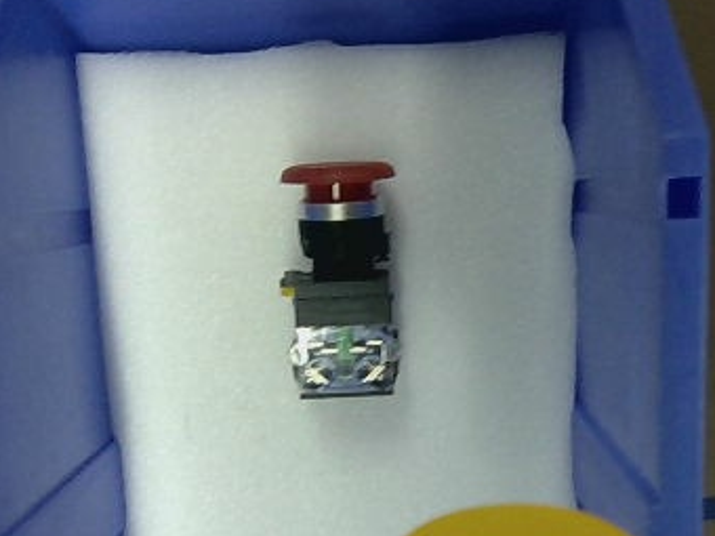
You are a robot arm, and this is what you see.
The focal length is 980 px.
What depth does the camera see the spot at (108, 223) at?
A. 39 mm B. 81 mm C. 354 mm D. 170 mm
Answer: C. 354 mm
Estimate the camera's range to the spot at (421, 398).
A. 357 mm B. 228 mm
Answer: A. 357 mm
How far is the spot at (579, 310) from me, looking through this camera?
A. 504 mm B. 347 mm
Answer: B. 347 mm
